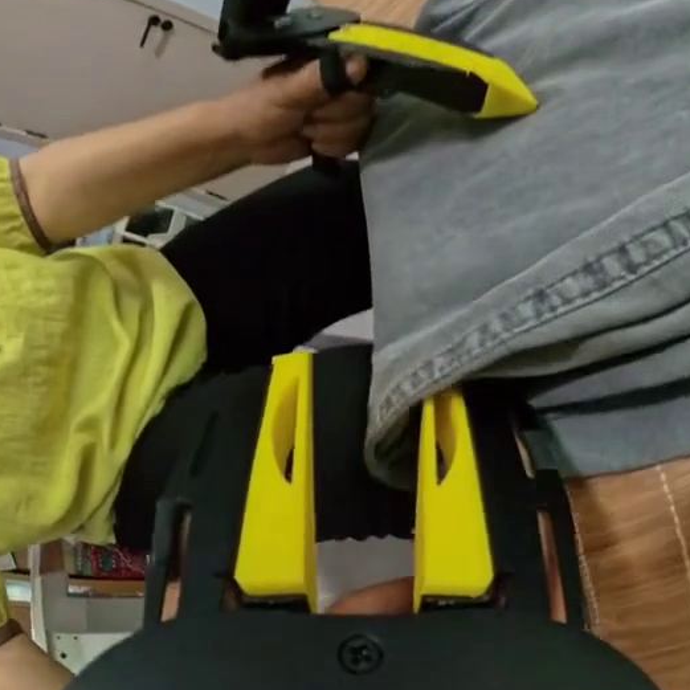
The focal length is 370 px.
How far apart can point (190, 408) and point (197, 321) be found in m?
0.118

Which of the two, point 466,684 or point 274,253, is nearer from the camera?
point 466,684

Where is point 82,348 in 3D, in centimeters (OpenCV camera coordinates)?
(-26.8, -0.1, 32.4)

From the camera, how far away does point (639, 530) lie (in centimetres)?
9.8

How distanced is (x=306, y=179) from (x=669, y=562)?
47.3 cm

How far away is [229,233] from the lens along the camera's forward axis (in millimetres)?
441

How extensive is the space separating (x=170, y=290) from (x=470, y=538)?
0.428m

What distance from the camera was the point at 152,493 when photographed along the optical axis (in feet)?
1.094

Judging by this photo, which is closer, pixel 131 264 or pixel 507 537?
pixel 507 537

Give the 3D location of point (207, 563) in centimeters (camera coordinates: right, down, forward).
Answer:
(-2.7, 4.1, 6.1)

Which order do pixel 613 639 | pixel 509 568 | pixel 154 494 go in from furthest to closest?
1. pixel 154 494
2. pixel 613 639
3. pixel 509 568

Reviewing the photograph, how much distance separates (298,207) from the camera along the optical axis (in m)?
0.422

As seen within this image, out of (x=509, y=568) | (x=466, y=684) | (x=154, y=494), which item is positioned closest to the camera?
(x=466, y=684)

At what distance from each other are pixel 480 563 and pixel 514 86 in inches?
7.87

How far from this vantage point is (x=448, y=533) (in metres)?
0.064

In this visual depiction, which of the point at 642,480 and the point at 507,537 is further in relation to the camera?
the point at 642,480

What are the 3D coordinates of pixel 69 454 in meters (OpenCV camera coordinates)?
(-0.279, 0.104, 0.302)

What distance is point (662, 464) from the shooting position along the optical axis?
0.325 ft

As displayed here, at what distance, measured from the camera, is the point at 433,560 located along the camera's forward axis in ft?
0.196

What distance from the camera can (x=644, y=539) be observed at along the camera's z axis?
9.5 cm

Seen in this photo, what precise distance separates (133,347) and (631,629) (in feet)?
1.446

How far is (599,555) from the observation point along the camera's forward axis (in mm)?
106
